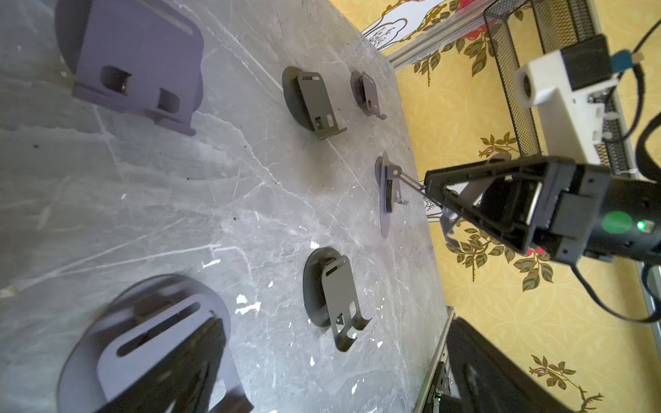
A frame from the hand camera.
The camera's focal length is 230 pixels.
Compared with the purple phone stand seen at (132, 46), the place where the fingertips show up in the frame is lower.
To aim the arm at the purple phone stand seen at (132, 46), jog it 12.5 cm left and 10.3 cm up.
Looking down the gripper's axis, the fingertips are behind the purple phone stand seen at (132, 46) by 10.7 cm.
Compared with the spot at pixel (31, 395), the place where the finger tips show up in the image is higher.
